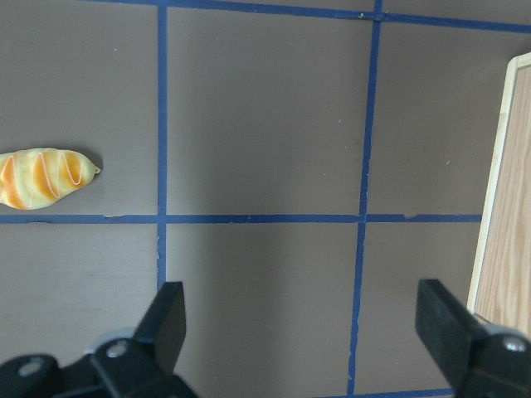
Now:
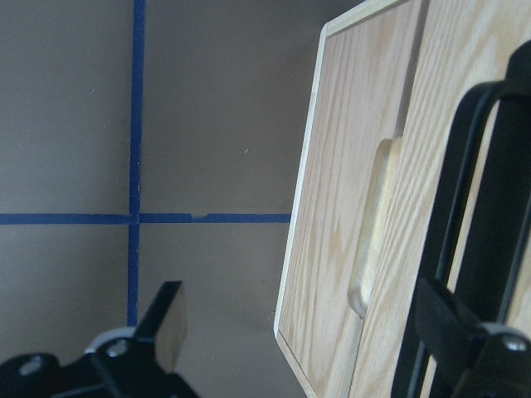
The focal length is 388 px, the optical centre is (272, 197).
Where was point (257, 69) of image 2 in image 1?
[458, 97]
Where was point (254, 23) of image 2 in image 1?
[456, 62]
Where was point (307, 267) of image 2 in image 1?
[508, 256]
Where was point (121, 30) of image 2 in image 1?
[361, 75]
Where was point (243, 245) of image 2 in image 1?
[443, 240]
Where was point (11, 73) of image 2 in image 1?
[286, 111]
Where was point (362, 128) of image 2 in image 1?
out of view
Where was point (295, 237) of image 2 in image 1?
[489, 233]
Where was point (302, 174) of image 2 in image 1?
[493, 180]
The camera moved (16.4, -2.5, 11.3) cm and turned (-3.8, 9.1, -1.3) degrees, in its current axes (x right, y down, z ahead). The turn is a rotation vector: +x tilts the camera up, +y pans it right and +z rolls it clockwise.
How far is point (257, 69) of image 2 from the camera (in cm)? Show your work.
In image 1: (458, 97)
Lens distortion: small
Corrected for the turn = (458, 97) rotated by (3.8, -9.1, 1.3) degrees = (392, 79)
Parallax in x = 392 - 257 = 135 px
Pixels from centre = 392 - 272 = 120 px
Depth = (focal length * move right - pixels from centre * move ahead) / parallax = (388 * 16.4 - 120 * 11.3) / 135 = (6363.2 - 1356) / 135 = 5007.2 / 135 = 37.1 cm
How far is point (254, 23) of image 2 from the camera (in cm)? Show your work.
In image 1: (456, 62)
Lens distortion: small
Corrected for the turn = (456, 62) rotated by (3.8, -9.1, 1.3) degrees = (392, 45)
Parallax in x = 392 - 254 = 138 px
Pixels from centre = 392 - 272 = 120 px
Depth = (focal length * move right - pixels from centre * move ahead) / parallax = (388 * 16.4 - 120 * 11.3) / 138 = (6363.2 - 1356) / 138 = 5007.2 / 138 = 36.3 cm
